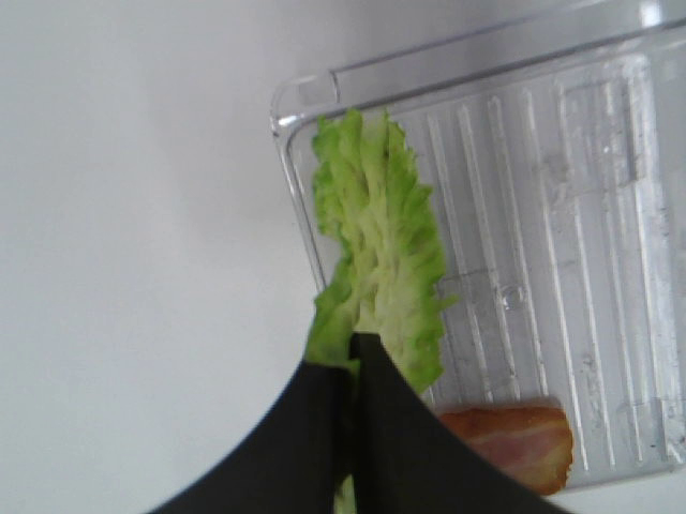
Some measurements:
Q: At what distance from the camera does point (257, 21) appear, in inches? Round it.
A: 7 inches
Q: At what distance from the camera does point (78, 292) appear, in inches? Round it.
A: 9 inches
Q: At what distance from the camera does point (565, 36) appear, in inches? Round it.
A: 7 inches
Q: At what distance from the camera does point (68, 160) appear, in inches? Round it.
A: 8 inches
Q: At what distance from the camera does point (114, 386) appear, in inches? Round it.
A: 9 inches
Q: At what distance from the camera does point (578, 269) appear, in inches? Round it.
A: 8 inches
